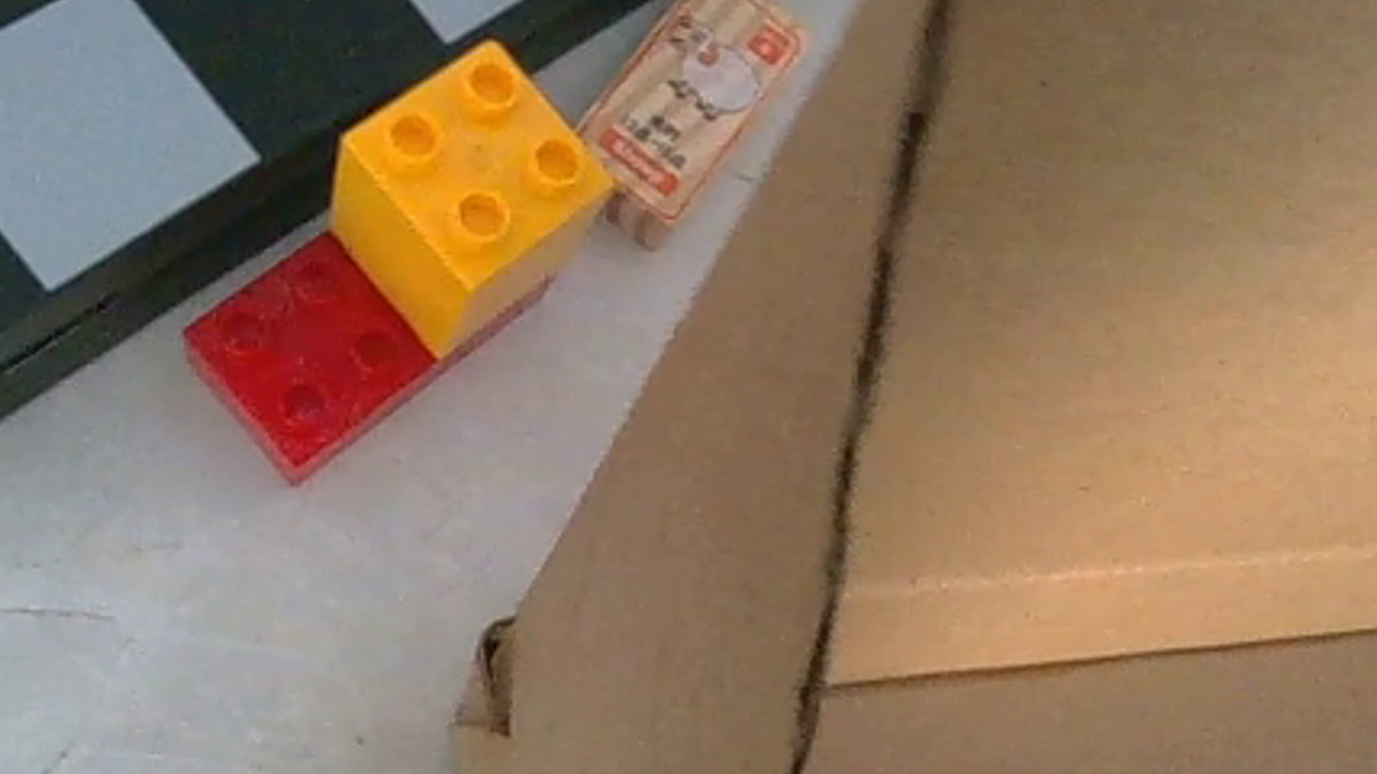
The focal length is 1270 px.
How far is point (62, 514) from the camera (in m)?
0.225
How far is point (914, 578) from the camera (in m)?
0.182
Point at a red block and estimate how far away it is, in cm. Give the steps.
Location: (301, 353)
Endpoints: (307, 248), (416, 391)
Size in the image = √((416 - 307)² + (391 - 248)²) = 180 px
True size ≈ 3.2 cm
Depth = focal length · true size / size in the image = 1270 · 3.2 / 180 = 22.6 cm
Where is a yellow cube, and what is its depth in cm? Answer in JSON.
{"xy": [465, 185], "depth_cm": 20.0}
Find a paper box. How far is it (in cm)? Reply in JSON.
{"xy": [1127, 504], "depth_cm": 16.6}
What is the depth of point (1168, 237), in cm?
10.4
